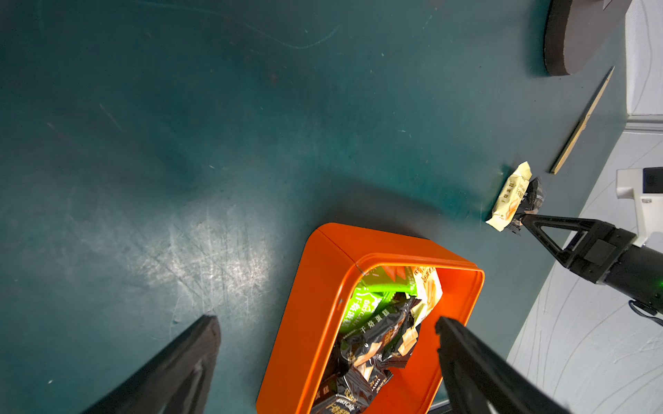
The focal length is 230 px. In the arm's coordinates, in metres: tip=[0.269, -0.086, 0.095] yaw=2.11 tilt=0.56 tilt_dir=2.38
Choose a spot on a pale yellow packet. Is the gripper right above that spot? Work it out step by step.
Pale yellow packet: at (514, 188)
Where the gripper would land: (267, 243)
Offset right in the image ≈ 0.328 m
Offset up in the image ≈ -0.006 m (measured in the arm's xy plane; from this camera angle, the point appears above the landing spot)
Image right, in the arm's axes = (cos(yaw), sin(yaw)) = (cos(2.11), sin(2.11)) = (-0.513, 0.858)
Image up, in the arm's axes = (-sin(yaw), cos(yaw)) = (-0.858, -0.513)
Move = offset right × image right + offset up × image up = 0.328 × (-0.513, 0.858) + (-0.006) × (-0.858, -0.513) = (-0.163, 0.285) m
Goal = tip + move = (0.269, -0.086) + (-0.163, 0.285) = (0.106, 0.199) m
Distance to move = √((-0.163)² + 0.285²) = 0.328 m
Lined up (within 0.02 m)? 0.328 ≥ 0.02, so no
